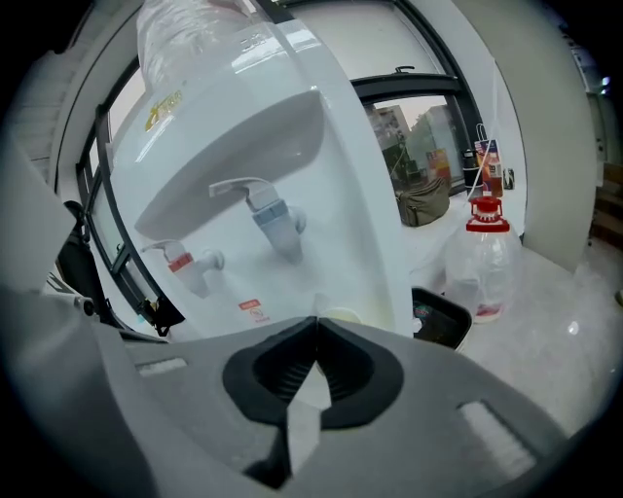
> how far is it point (357,289) to the black tray at (443,316)
1: 27.5 cm 2: 162.8 cm 3: 90.0 cm 4: 49.8 cm
4
> how far is it the red tap at (185,260) to the blue tap at (273,219)
1: 10.3 cm 2: 20.3 cm 3: 39.9 cm 4: 78.3 cm
1
> how far is it point (347,217) to point (244,253)
1: 8.2 cm 2: 4.1 cm 3: 5.8 cm 4: 11.6 cm
4
> how far is it point (337,249) to point (303,148)
1: 9.8 cm 2: 5.2 cm
1
